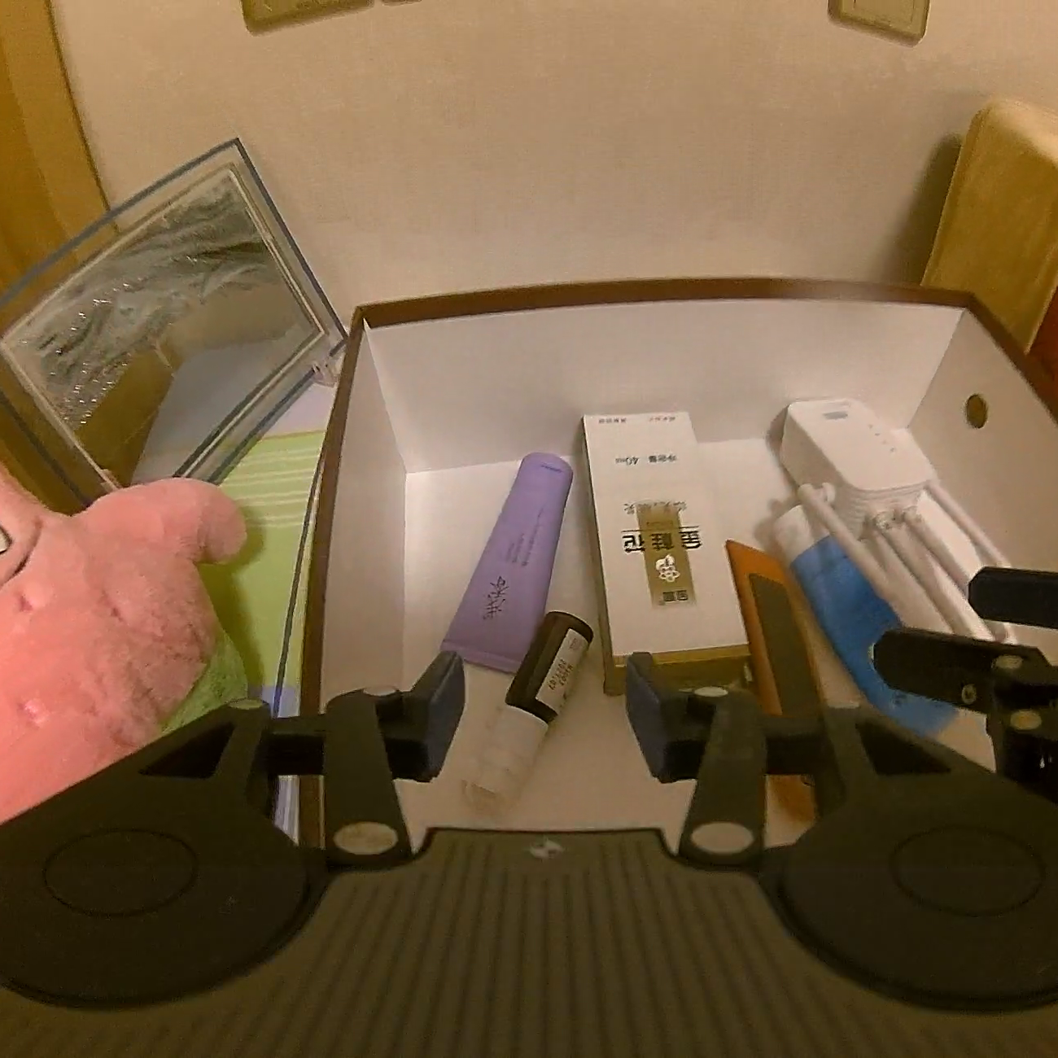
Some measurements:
Would turning the camera to the left make the pink starfish plush drift toward the edge of the frame? No
To get the pink starfish plush sharp after focusing on the purple tube, would the focus have to move farther out? No
Two claims: the purple tube is to the left of the pink starfish plush, or the purple tube is to the right of the pink starfish plush, from the camera's view. Which direction appears in the true claim: left or right? Right
Judging sizes from this photo as if everything were the same distance away, would you underestimate or overestimate the size of the purple tube relative to the pink starfish plush? Underestimate
